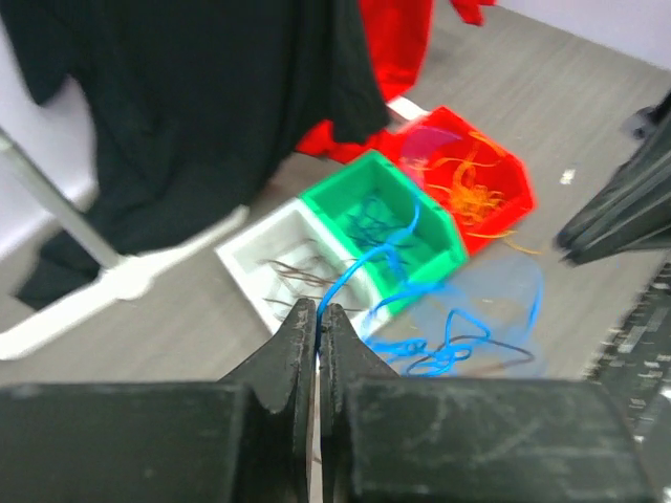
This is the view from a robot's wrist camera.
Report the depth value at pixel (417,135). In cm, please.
61.4 centimetres

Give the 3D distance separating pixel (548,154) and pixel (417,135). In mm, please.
202 millimetres

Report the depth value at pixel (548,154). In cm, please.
65.9 centimetres

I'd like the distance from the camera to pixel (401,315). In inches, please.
21.9 inches

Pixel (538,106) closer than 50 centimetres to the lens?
no

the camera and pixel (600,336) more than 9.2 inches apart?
yes

